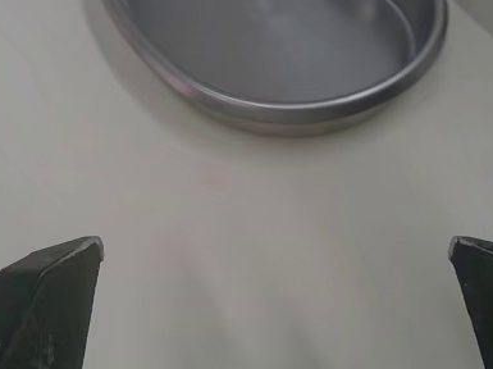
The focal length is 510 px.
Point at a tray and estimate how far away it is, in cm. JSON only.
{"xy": [281, 12], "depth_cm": 21.1}
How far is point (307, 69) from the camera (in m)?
0.20
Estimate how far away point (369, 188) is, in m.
0.17
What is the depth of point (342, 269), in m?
0.16
